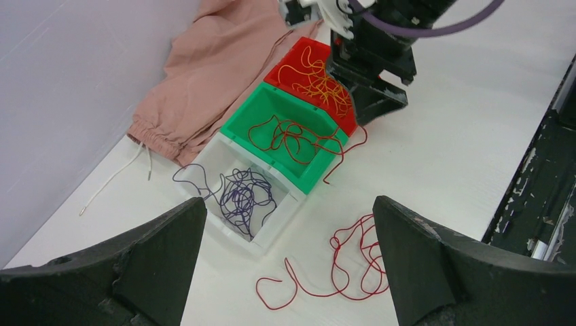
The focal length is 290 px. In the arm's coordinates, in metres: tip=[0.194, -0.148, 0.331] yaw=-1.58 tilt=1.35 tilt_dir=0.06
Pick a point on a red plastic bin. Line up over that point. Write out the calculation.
Red plastic bin: at (299, 76)
Where the gripper would land: (350, 270)
Offset right in the picture ≈ -0.060 m
Offset up in the picture ≈ 0.345 m
Picture right, in the arm's axes = (cos(yaw), sin(yaw)) = (cos(-1.58), sin(-1.58)) = (-0.009, -1.000)
Picture up, in the arm's axes = (-sin(yaw), cos(yaw)) = (1.000, -0.009)
Move = offset right · picture right + offset up · picture up = -0.060 · (-0.009, -1.000) + 0.345 · (1.000, -0.009) = (0.346, 0.057) m
New position = tip + move = (0.194, -0.148) + (0.346, 0.057) = (0.540, -0.091) m
Distance to move = √(0.346² + 0.057²) = 0.351 m
Lined up to begin with (within 0.02 m)? 0.351 ≥ 0.02, so no
